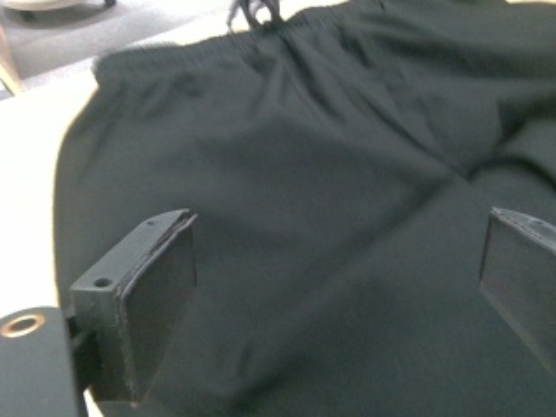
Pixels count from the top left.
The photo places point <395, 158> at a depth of 10in.
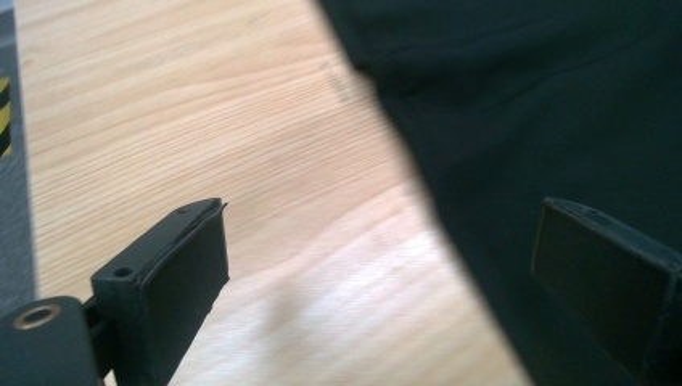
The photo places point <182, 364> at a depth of 5in.
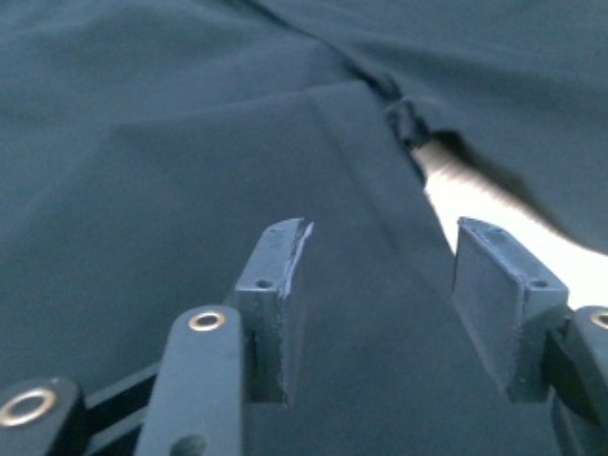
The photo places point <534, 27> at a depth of 10in.
